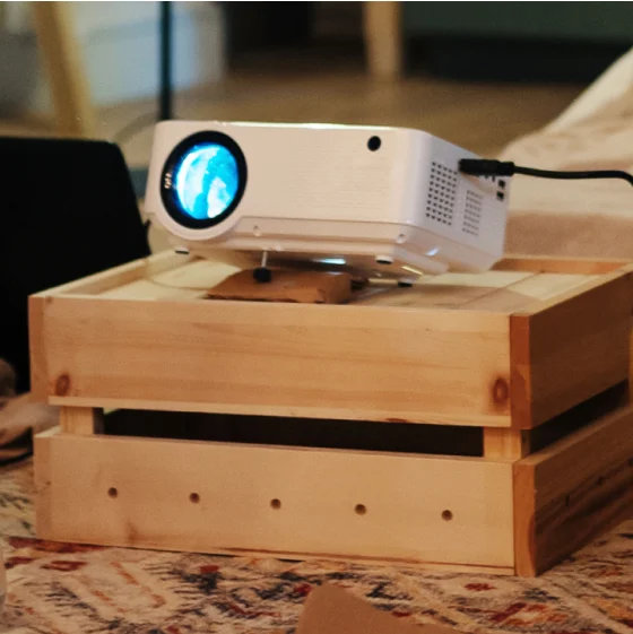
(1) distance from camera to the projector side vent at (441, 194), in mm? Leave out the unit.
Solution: 1459
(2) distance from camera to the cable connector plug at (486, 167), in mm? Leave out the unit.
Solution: 1480
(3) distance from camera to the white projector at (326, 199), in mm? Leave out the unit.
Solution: 1446
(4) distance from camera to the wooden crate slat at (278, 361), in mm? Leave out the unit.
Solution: 1457
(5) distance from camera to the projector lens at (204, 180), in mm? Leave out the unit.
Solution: 1489
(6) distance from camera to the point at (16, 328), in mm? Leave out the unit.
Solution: 1858
